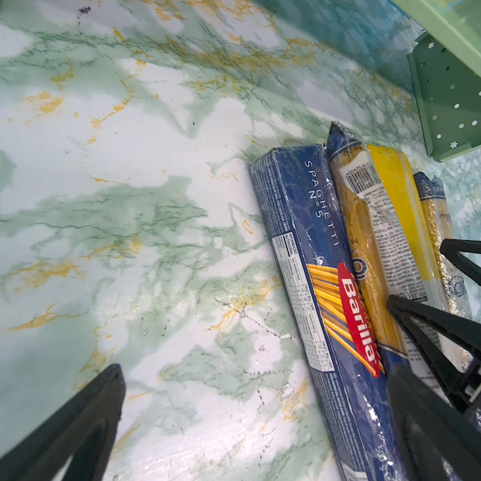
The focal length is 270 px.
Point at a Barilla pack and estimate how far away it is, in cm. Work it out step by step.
Pixel: (290, 174)
Opposite edges: (298, 325), (364, 307)
Size in the image = sqrt((364 - 298)^2 + (325 - 307)^2) = 68 px
Actual size ≈ 5.5 cm
Depth = focal length * actual size / size in the image = 270 * 5.5 / 68 = 21.8 cm
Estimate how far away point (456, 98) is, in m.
0.39
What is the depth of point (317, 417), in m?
0.21
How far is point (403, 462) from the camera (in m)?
0.08
